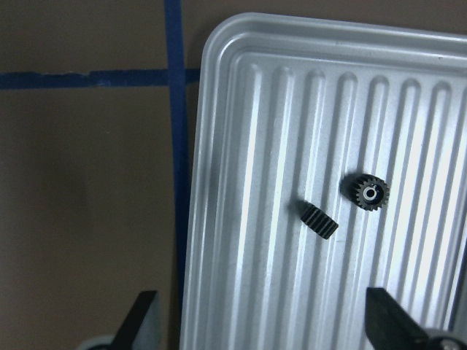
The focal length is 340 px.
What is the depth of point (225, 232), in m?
0.221
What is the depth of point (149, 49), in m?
0.203
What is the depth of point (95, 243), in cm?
22.0
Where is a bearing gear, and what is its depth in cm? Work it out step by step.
Location: (368, 191)
Endpoints: (351, 183), (387, 201)
Size in pixels = √((387 − 351)² + (201 − 183)²) = 40 px
Real size ≈ 2.4 cm
Distance from the camera = focal length × real size ÷ size in pixels = 340 × 2.4 ÷ 40 = 20.4 cm
